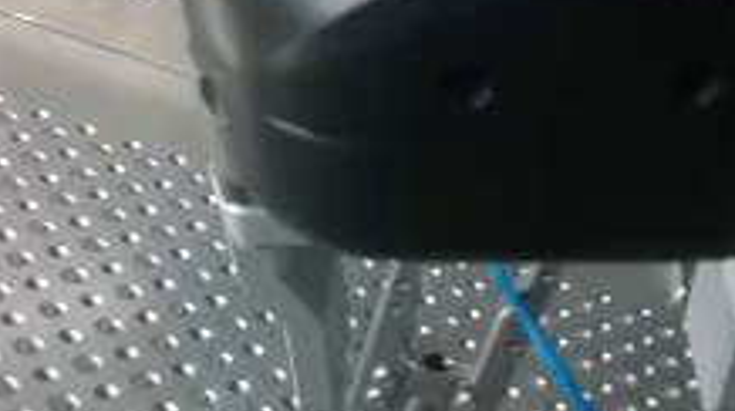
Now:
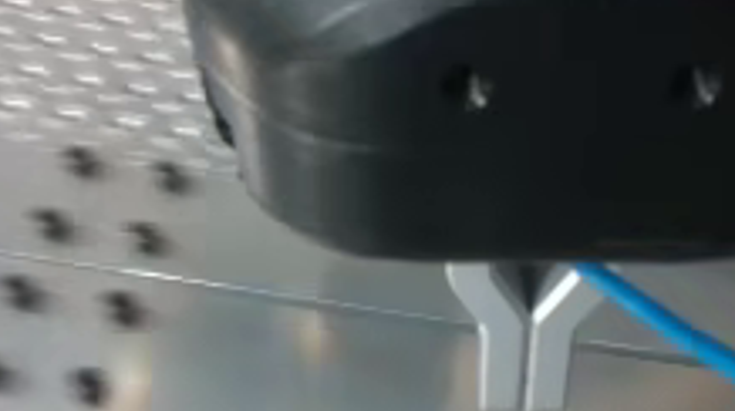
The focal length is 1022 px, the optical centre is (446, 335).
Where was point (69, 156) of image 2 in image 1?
out of view
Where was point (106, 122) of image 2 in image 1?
out of view
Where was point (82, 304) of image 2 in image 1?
out of view
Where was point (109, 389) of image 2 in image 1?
out of view
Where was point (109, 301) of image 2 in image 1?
out of view
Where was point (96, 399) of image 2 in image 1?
out of view
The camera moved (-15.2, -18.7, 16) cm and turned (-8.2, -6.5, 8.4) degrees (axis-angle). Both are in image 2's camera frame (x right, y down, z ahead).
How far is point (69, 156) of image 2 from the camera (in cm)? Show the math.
Match in image 1: out of view, so can't triangulate
Depth ≈ 35.3 cm
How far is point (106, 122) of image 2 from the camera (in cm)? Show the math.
Match in image 1: out of view, so can't triangulate
Depth ≈ 36.8 cm
